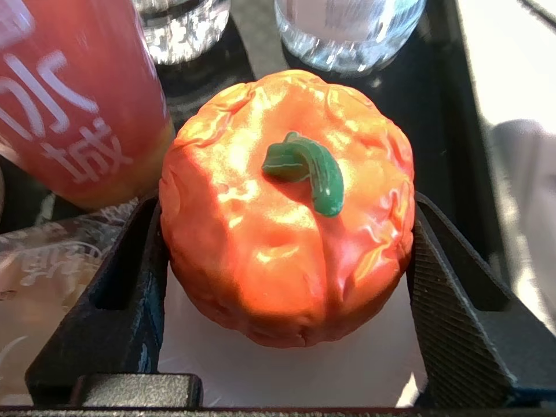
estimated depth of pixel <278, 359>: 0.123 m
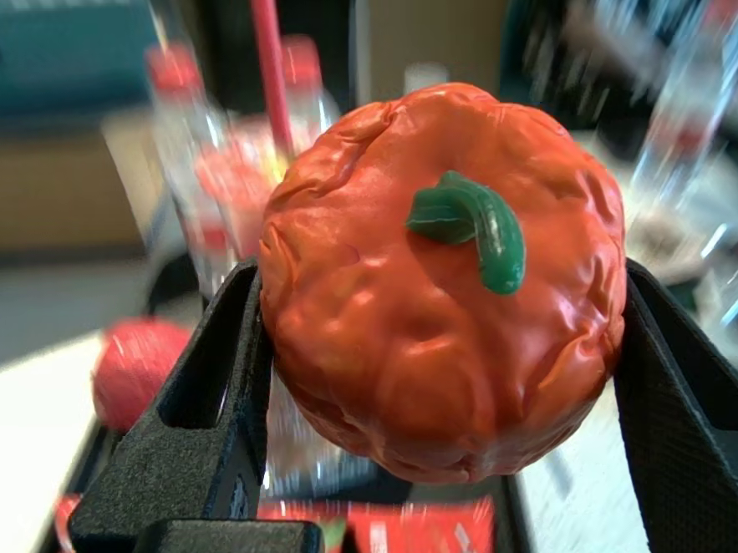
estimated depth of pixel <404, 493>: 0.352 m
